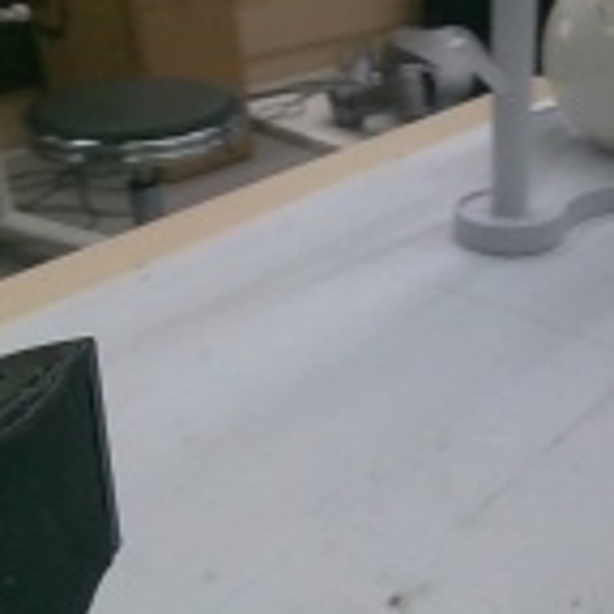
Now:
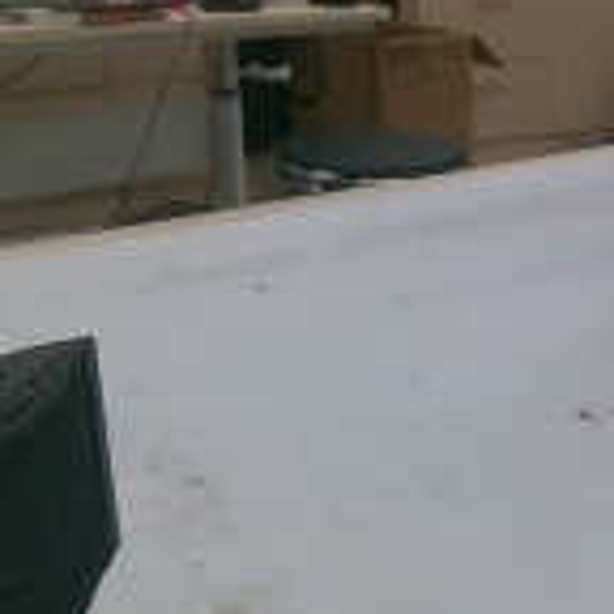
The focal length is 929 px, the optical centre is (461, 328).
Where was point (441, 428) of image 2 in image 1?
out of view
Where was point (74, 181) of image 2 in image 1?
out of view
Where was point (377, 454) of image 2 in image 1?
out of view
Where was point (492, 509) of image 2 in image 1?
out of view
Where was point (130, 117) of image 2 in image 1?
out of view
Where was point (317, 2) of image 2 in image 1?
out of view
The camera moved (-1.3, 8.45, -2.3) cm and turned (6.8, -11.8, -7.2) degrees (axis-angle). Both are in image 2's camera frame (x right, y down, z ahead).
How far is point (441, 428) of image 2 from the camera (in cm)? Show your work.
Same point in image 1: out of view, so can't triangulate
Estimated depth ≈ 27.4 cm
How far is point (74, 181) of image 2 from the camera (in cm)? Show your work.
Same point in image 1: out of view, so can't triangulate
Estimated depth ≈ 189.8 cm
